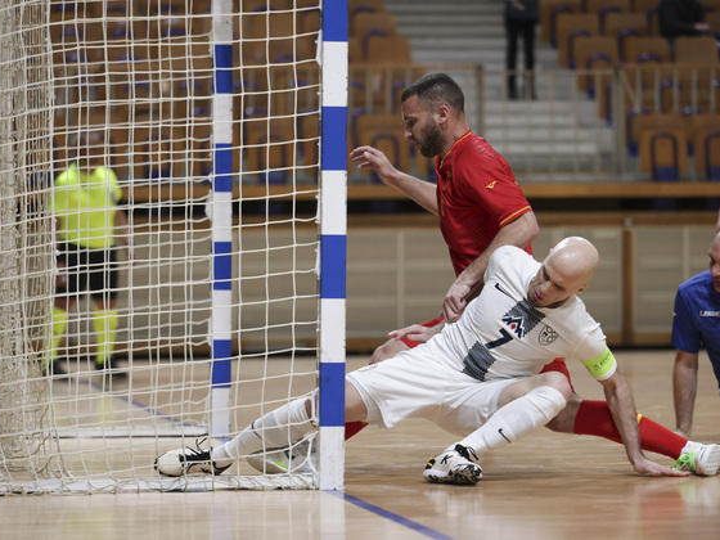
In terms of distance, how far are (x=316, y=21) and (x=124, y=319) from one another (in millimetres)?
5940

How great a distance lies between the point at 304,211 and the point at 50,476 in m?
15.0

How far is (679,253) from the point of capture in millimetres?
24426

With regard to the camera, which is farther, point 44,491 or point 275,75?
point 275,75

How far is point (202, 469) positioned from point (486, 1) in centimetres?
2371

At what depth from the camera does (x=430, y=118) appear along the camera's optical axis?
968cm

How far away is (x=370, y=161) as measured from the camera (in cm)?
989

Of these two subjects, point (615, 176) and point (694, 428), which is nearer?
point (694, 428)

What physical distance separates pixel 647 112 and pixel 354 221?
12.6 ft

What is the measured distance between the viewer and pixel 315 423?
8500 millimetres

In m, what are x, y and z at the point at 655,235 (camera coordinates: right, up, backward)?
(3.27, 0.38, -24.35)

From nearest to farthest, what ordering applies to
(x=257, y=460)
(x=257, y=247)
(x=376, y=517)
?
(x=376, y=517) → (x=257, y=460) → (x=257, y=247)

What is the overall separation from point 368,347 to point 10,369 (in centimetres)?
1448

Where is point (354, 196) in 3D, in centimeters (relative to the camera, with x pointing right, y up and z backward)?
(-6, 78, -2322)

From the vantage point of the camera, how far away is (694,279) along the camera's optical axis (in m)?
11.0

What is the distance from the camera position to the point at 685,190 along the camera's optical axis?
23989mm

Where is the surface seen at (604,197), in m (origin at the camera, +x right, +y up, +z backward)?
(2.66, 0.79, -23.86)

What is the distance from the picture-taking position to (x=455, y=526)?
696 centimetres

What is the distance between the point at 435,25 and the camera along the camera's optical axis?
30.7 meters

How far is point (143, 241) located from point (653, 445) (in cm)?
1388

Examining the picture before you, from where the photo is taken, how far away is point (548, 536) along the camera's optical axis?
264 inches

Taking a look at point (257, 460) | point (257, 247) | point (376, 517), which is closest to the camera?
point (376, 517)

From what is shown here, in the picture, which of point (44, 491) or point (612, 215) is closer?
point (44, 491)
